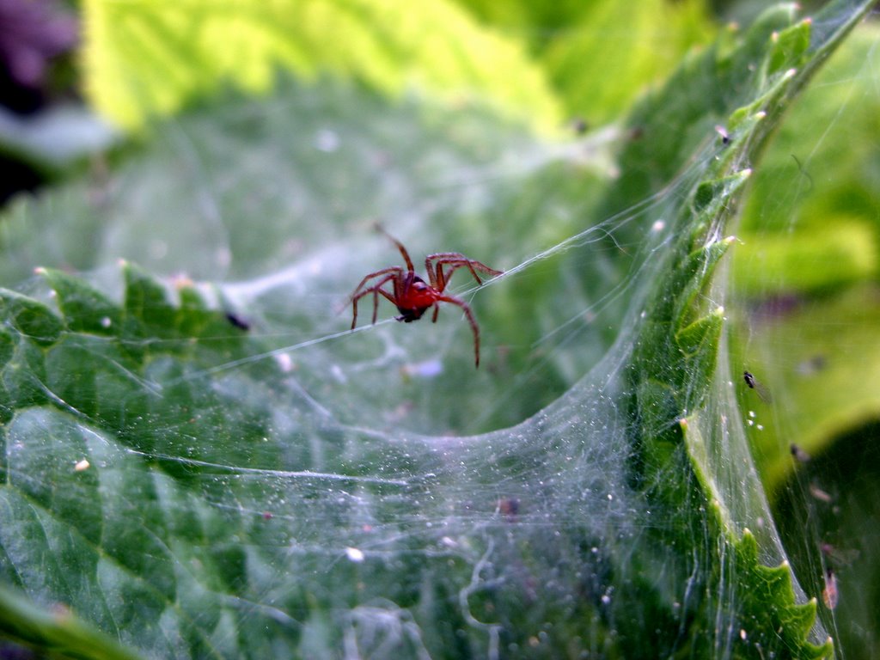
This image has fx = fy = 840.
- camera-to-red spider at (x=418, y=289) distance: 62 millimeters
